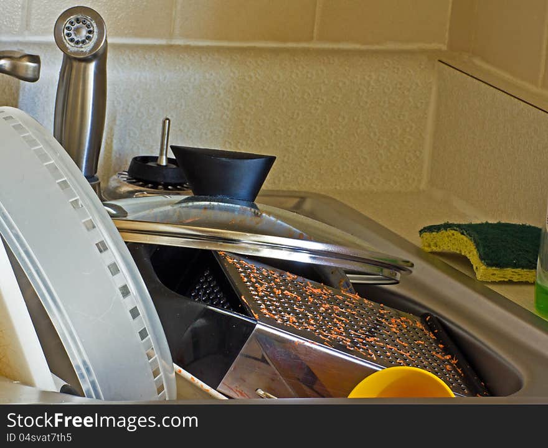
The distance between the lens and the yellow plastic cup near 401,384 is 0.782 m.
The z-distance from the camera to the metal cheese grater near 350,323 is 0.919 m.
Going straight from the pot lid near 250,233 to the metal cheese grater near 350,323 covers 0.109 m.
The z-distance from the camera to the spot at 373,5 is 1.418 m.
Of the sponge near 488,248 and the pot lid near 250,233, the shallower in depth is the pot lid.
